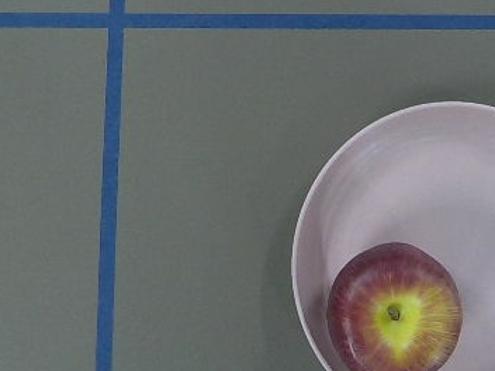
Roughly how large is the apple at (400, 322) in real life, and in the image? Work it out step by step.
Real size ≈ 7.3 cm
Edge pixels: (344, 266), (442, 364)
Apparent size = √((442 - 344)² + (364 - 266)²) = 139 px
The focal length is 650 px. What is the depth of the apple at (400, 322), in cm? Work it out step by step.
Depth = focal length × real size / apparent size = 650 × 7.3 / 139 = 34.1 cm
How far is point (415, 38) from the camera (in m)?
0.44
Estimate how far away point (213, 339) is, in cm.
41.4
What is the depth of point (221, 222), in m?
0.42
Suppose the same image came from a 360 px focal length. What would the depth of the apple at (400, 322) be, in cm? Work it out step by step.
Depth = focal length × real size / apparent size = 360 × 7.3 / 139 = 18.9 cm
